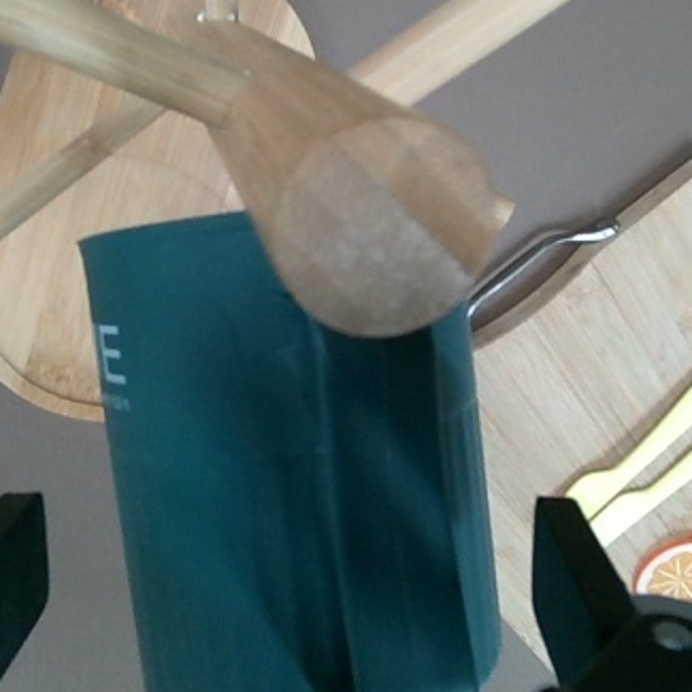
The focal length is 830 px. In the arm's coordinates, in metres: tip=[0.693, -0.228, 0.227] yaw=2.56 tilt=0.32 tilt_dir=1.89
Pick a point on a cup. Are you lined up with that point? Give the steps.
Cup: pixel (286, 567)
Spot straight below the gripper: (289, 544)
Error right in the picture ~ -0.007 m
Error up in the picture ~ 0.021 m, ignoring height (the point only appears below the landing spot because of the viewpoint)
Picture right, in the arm's axes = (cos(yaw), sin(yaw)) = (cos(2.56), sin(2.56)) = (-0.836, 0.549)
Picture up, in the arm's axes = (-sin(yaw), cos(yaw)) = (-0.549, -0.836)
Move = error right * picture right + error up * picture up = -0.007 * (-0.836, 0.549) + 0.021 * (-0.549, -0.836) = (-0.006, -0.021) m
New position = tip + move = (0.693, -0.228) + (-0.006, -0.021) = (0.687, -0.249) m
Distance to move = sqrt((-0.006)**2 + (-0.021)**2) = 0.022 m
Lined up (within 0.02 m)? 0.022 >= 0.02, so no
